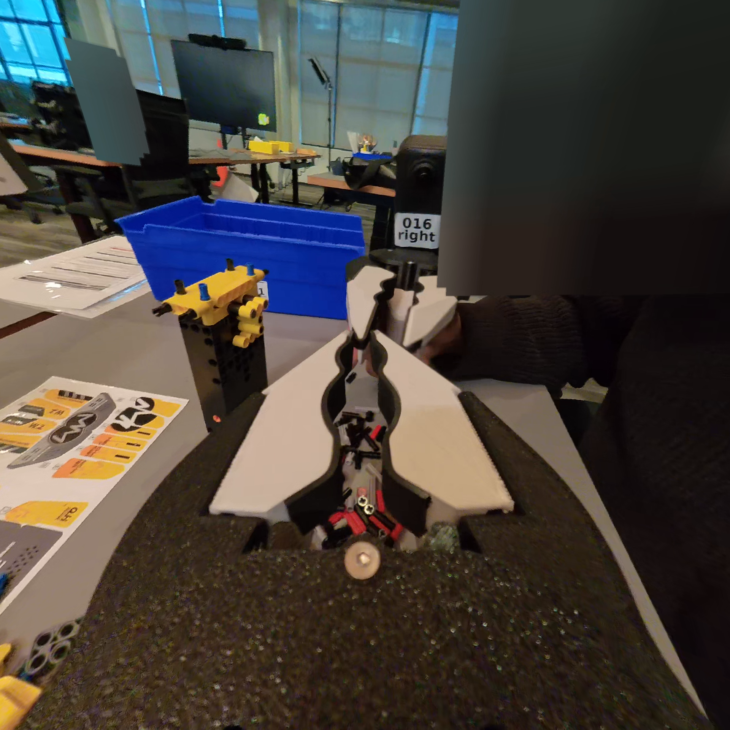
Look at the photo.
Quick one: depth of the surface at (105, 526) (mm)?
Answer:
I'd estimate 185 mm.
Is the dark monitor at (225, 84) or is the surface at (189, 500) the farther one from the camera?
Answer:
The more distant is the dark monitor at (225, 84).
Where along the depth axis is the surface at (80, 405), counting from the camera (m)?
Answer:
The camera is 0.26 m from the surface at (80, 405).
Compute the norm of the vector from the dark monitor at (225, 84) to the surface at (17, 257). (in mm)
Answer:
approx 4137 mm
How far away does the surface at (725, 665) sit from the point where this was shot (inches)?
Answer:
Roughly 6 in.
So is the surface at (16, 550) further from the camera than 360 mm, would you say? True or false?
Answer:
false
